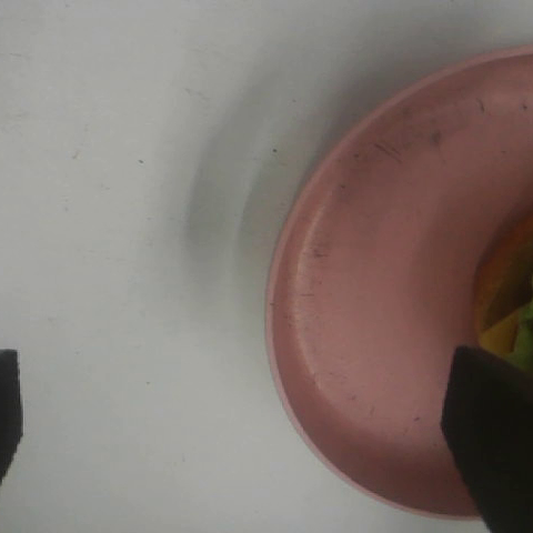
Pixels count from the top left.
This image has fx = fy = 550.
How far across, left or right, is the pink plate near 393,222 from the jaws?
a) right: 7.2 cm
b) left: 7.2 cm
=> a)
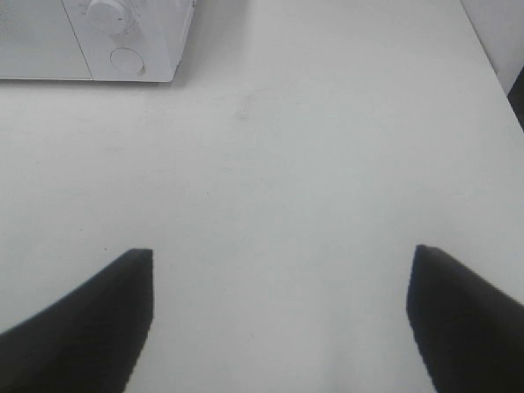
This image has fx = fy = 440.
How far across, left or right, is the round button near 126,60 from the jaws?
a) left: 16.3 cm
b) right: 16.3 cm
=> a)
